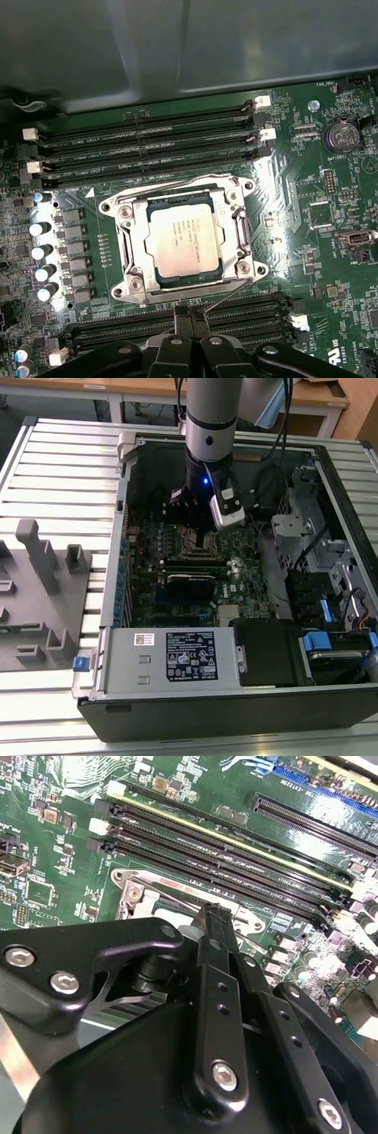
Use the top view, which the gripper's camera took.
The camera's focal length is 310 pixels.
Relative to the camera, point (180, 44) sits at a depth of 14 cm.
Relative to the camera, point (371, 280) sits at a depth of 21 cm.
Relative to the camera, the silver cpu cover seen at (138, 237) sits at a depth of 19 cm.
Relative to the camera, point (253, 173) sits at a depth of 21 cm.
Relative to the camera, point (222, 191) sits at a depth of 20 cm.
Relative to the camera, point (269, 307) sits at a depth of 20 cm.
